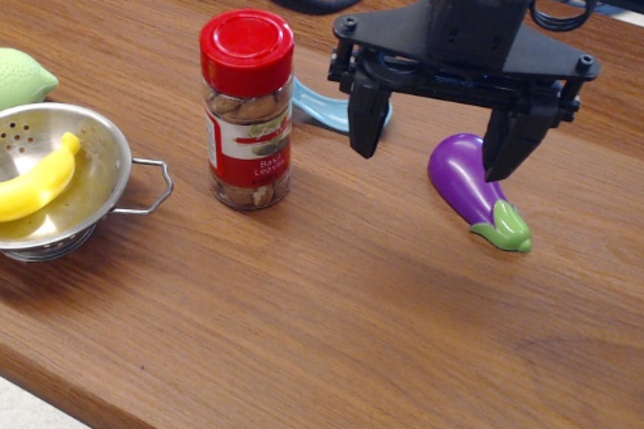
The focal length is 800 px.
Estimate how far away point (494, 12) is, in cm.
27.9
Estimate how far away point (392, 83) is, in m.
0.325
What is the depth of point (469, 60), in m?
0.299
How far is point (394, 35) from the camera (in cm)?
31.0
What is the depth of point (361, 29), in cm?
31.1
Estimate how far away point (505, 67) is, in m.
0.302
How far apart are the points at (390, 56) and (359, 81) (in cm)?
2.2
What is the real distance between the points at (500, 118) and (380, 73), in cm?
6.4
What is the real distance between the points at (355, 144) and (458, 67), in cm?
6.4
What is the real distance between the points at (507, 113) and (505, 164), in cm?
2.3
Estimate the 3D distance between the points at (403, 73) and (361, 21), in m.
0.028
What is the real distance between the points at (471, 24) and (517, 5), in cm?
1.7
